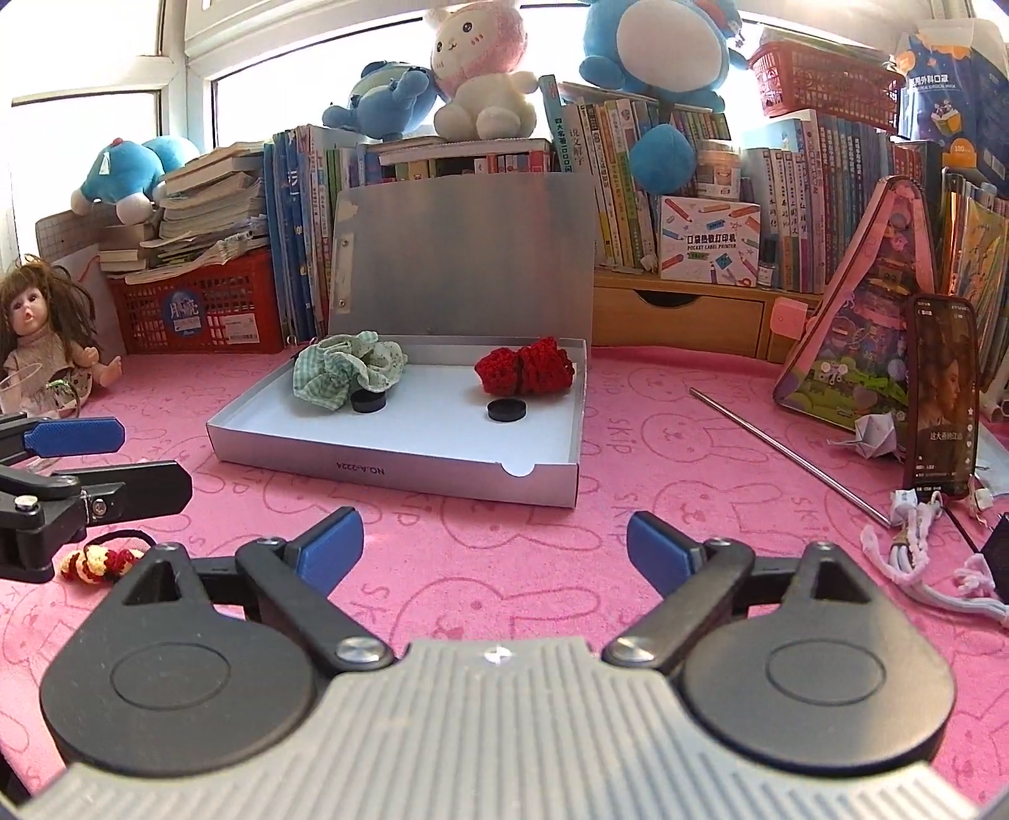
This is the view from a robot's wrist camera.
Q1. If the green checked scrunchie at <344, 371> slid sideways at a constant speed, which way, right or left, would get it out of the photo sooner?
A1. left

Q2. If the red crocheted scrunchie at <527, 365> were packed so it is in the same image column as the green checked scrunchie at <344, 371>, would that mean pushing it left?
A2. yes

